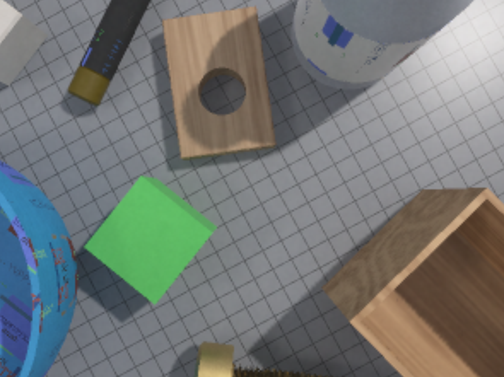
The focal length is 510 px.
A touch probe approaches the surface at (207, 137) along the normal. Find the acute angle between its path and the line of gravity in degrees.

0

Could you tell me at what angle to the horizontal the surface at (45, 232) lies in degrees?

88

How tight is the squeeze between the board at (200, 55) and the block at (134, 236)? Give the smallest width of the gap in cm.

1.5

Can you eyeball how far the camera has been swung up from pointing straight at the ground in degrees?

1

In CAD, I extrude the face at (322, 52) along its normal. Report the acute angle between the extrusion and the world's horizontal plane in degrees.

0

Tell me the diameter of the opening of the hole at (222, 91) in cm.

2.2

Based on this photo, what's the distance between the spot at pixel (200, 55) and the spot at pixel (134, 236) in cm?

8.6

